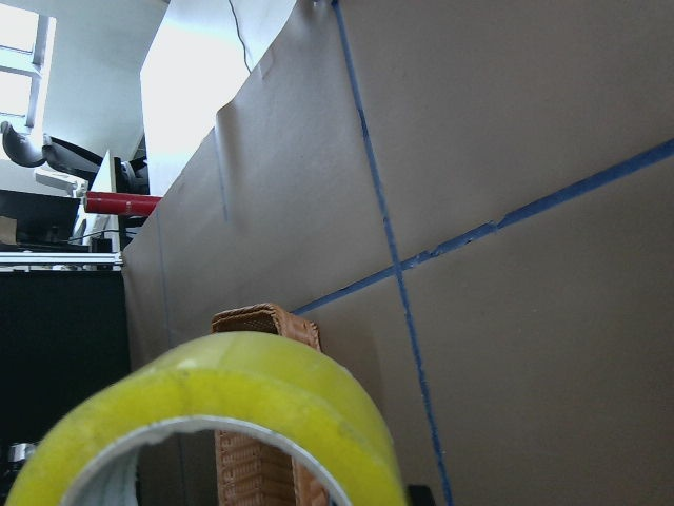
camera-to-spot at (352,117) distance (m): 0.577
additional distance the spot at (183,182) beyond the spot at (477,94) (m): 0.644
the spot at (190,472) distance to camera (m): 1.033
the spot at (598,486) z distance from camera (m): 0.342
d(the spot at (190,472), the spot at (100,424)) (m): 1.052
